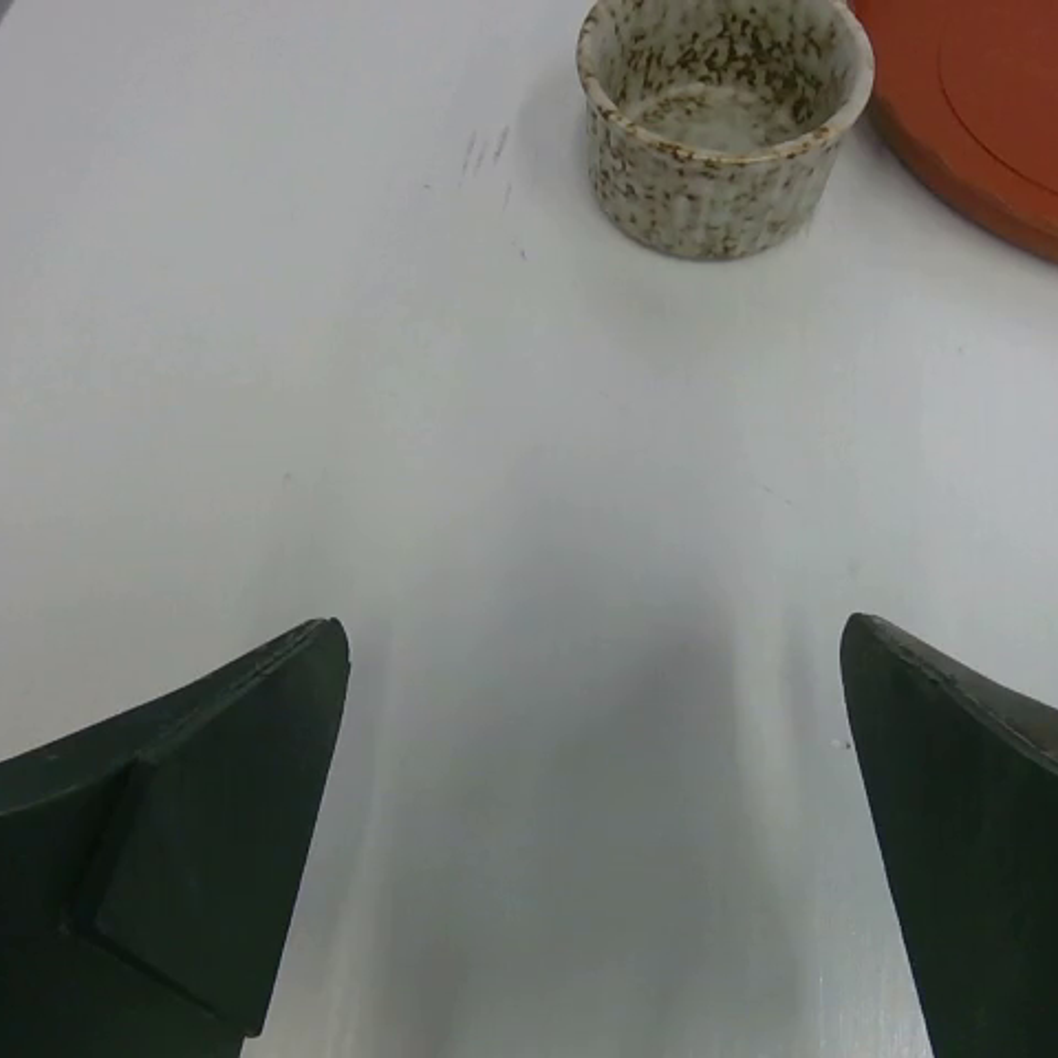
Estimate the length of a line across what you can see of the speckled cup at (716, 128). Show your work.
True span ~ 6.2 cm
Edges: (589, 128), (847, 128)
Span in pixels = 847 - 589 = 258 px
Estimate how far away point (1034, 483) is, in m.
0.207
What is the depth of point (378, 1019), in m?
0.161
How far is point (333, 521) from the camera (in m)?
0.204
